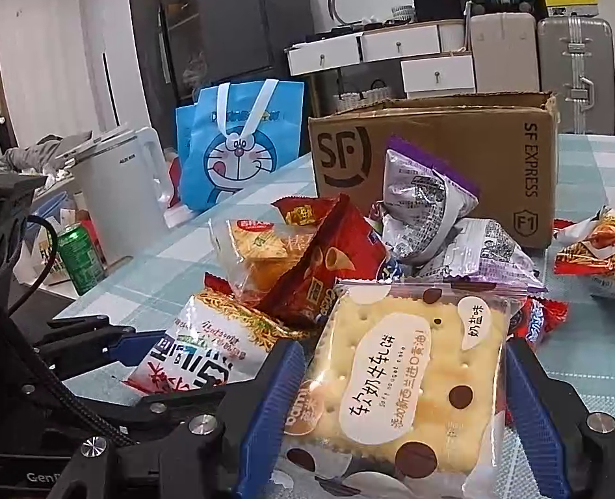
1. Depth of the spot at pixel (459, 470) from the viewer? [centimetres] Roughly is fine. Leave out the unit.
8
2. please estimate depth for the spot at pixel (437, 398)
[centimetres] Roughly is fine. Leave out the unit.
9
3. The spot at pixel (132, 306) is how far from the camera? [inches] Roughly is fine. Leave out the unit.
14
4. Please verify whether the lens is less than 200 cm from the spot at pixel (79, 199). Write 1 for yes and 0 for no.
1
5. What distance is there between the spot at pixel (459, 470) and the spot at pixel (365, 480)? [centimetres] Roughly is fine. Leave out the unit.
2
